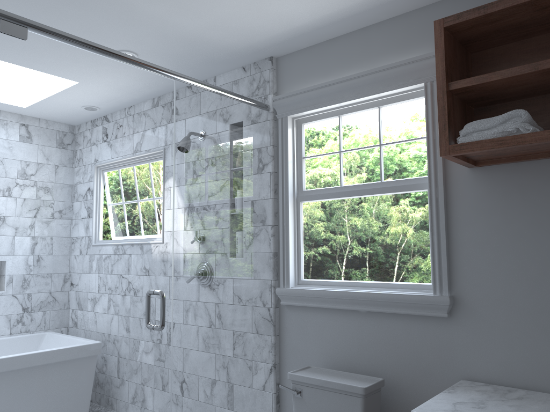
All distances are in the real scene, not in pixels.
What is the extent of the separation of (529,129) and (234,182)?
188 inches

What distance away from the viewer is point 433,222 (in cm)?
224

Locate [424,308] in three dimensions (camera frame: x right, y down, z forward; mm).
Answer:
(698, 478, 2223)

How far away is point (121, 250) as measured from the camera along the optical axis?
5625 mm

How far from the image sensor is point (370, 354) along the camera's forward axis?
2421 mm

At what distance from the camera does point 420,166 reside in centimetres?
1477

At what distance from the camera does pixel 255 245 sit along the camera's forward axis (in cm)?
582

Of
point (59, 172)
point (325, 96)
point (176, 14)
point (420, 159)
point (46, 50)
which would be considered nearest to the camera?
point (176, 14)

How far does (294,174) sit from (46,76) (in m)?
4.89

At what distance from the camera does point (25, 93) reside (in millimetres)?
6308

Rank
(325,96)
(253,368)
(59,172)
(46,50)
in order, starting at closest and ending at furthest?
(325,96), (253,368), (46,50), (59,172)

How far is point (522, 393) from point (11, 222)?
5.53 metres

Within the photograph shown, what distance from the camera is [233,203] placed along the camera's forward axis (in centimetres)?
608

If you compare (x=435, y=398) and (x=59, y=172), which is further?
(x=59, y=172)

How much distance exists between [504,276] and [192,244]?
404cm

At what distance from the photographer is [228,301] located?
17.4 ft

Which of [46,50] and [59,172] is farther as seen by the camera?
[59,172]

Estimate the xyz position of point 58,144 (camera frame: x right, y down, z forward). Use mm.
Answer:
(-2940, -844, 6478)

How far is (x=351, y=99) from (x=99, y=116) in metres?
5.07

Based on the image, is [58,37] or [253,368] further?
[253,368]

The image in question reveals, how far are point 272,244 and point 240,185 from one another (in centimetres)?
357

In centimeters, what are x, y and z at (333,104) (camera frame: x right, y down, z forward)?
(33, -56, 264)

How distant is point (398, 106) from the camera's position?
1558 cm
